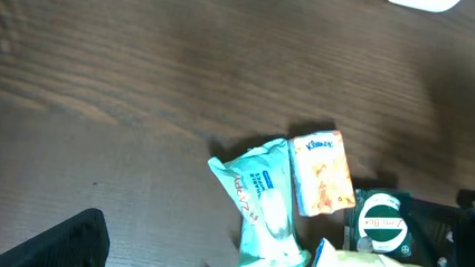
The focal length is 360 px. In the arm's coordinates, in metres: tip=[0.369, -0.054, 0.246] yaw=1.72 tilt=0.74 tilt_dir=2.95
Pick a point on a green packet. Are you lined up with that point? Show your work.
Green packet: at (254, 177)
Going straight down, the gripper lands at: (196, 201)
Gap right in the picture: about 0.046 m
Gap up in the picture: about 0.021 m
Picture right, in the arm's axes = (cos(yaw), sin(yaw)) = (cos(1.72), sin(1.72)) = (-0.149, 0.989)
Picture up, in the arm's axes = (-sin(yaw), cos(yaw)) = (-0.989, -0.149)
Move = gap right * picture right + gap up * picture up = 0.046 * (-0.149, 0.989) + 0.021 * (-0.989, -0.149) = (-0.028, 0.042) m
New position = tip + move = (0.369, -0.054) + (-0.028, 0.042) = (0.341, -0.012) m
Length of the move = sqrt((-0.028)^2 + 0.042^2) = 0.050 m
Lined up (within 0.02 m)? 0.050 >= 0.02, so no
